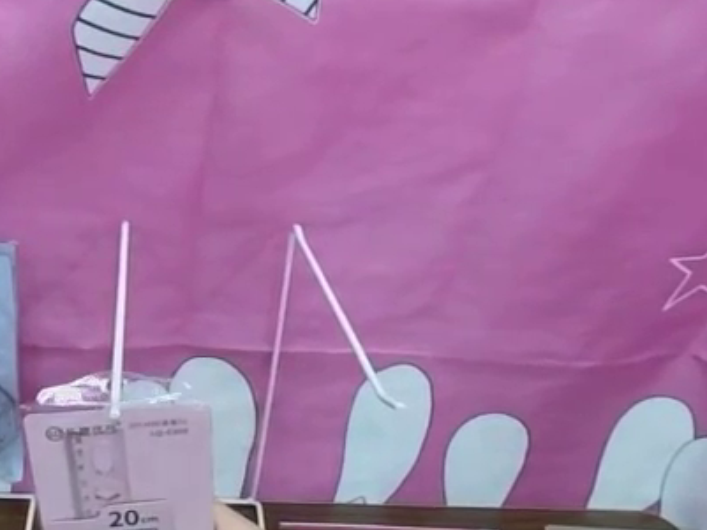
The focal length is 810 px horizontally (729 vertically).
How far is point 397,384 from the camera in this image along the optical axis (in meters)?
0.635

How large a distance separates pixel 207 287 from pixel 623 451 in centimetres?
39.9

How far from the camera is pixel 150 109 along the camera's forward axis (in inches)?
18.75

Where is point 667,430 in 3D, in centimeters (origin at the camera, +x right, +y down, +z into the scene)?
(25.2, 15.3, 71.9)

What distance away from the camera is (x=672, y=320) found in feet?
2.124

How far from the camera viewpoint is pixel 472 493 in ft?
2.363

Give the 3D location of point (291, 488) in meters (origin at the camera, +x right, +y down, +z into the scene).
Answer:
(-0.051, 0.210, 0.676)

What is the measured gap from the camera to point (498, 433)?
0.681 metres

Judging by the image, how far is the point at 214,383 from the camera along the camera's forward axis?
607 mm

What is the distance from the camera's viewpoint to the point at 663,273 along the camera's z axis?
2.028 ft

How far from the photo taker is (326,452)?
666 mm

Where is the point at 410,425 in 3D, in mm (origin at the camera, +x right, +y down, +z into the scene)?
(45, 144, 667)

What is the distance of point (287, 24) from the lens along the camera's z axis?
472 millimetres
